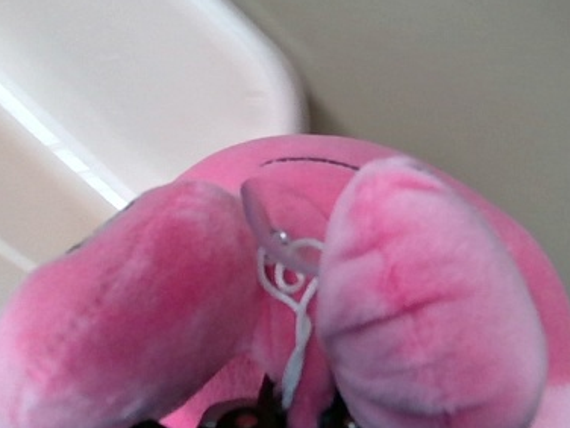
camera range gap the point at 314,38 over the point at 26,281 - 0.283 metres
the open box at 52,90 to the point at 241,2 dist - 0.168 metres
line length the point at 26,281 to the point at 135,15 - 0.353 metres
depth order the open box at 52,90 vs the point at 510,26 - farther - The open box at 52,90
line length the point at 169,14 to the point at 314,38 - 0.110 metres
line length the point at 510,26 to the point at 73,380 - 0.367 metres
